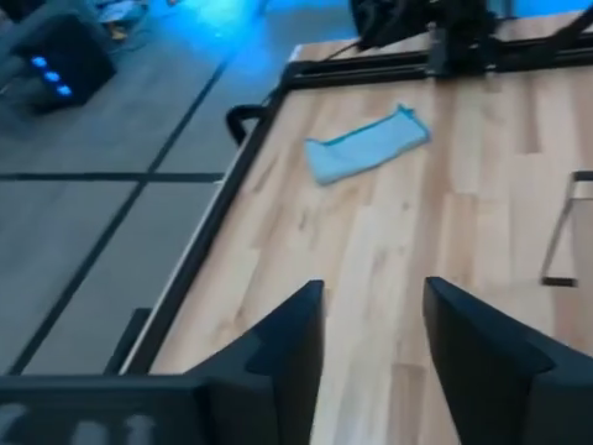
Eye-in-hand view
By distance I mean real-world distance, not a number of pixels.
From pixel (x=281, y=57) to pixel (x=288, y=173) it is 2.22 m.
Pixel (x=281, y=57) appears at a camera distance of 2.70 m.
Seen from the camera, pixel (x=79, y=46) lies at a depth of 3.00 m.
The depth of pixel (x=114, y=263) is 1.92 m.
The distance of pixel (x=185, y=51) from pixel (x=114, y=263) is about 1.97 m.
